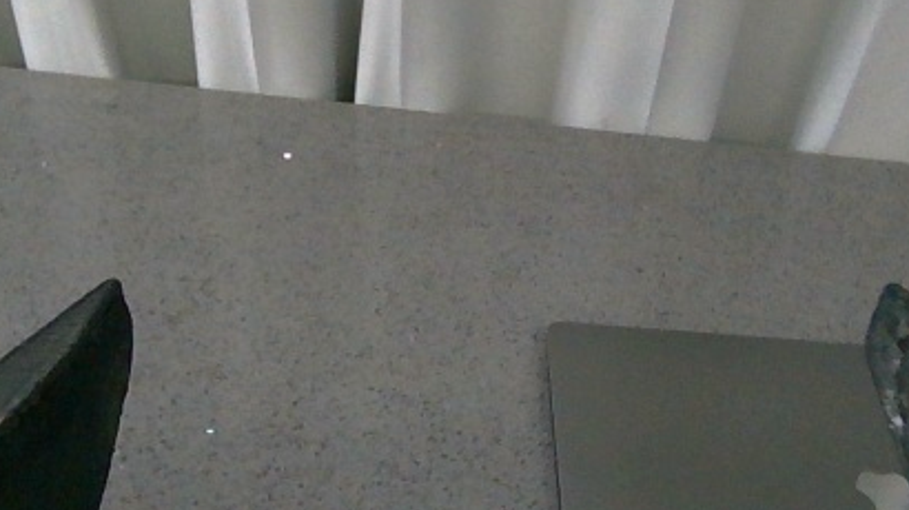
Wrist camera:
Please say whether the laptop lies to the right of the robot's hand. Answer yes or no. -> yes
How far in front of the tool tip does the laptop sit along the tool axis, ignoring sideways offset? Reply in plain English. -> The forward offset of the laptop from the gripper's fingertips along the tool axis is 18.2 cm.
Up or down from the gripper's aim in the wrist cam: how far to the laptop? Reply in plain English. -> Aligning the fingers with the laptop, as seen in the wrist camera, takes a vertical move of 27.8 cm down.
